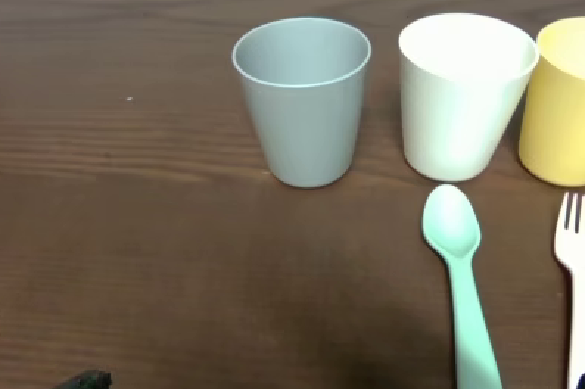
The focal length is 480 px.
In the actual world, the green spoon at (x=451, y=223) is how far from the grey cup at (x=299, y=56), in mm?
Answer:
around 140 millimeters
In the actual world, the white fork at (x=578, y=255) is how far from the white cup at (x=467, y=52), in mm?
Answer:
around 143 millimeters
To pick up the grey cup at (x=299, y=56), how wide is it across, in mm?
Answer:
around 64 millimeters
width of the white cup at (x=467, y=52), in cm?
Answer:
around 7 centimeters
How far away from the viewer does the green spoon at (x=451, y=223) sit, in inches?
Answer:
around 11 inches
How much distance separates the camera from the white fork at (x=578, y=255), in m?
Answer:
around 0.27 meters
